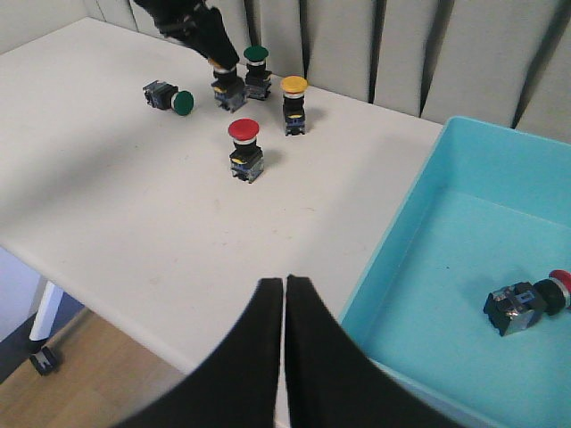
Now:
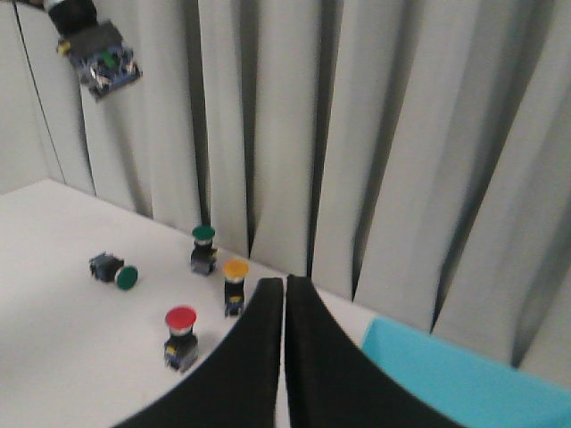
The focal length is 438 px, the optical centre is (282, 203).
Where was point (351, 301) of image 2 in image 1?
[419, 118]
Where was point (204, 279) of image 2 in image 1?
[261, 103]
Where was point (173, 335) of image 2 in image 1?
[238, 146]
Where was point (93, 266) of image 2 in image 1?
[147, 93]
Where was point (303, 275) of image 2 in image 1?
[365, 95]
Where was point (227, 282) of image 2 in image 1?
[286, 97]
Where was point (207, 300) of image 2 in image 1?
[266, 120]
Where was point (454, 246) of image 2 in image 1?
[547, 36]
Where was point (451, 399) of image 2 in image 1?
[530, 198]
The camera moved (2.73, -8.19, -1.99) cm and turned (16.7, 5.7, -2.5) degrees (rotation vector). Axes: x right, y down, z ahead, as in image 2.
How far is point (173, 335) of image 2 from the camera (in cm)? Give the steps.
Match in image 1: (238, 146)
Lens distortion: small
With the camera's turn undone = (238, 146) rotated by (-16.7, -5.7, 2.5) degrees = (193, 272)
Shift in y = 272 - 335 = -63 px
Pixels from centre = 272 - 203 = 69 px
Depth = (focal length * move down - pixels from centre * move ahead) / shift = (438 * (-8.19) - 69 * (-1.99)) / (-63) = (-3587.22 - (-137.31)) / (-63) = -3449.91 / (-63) = 54.8 cm
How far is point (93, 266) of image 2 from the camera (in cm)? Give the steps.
Match in image 1: (147, 93)
Lens distortion: small
With the camera's turn undone = (147, 93) rotated by (-16.7, -5.7, 2.5) degrees = (105, 215)
Shift in y = 215 - 266 = -51 px
Pixels from centre = 215 - 203 = 12 px
Depth = (focal length * move down - pixels from centre * move ahead) / shift = (438 * (-8.19) - 12 * (-1.99)) / (-51) = (-3587.22 - (-23.88)) / (-51) = -3563.34 / (-51) = 69.9 cm
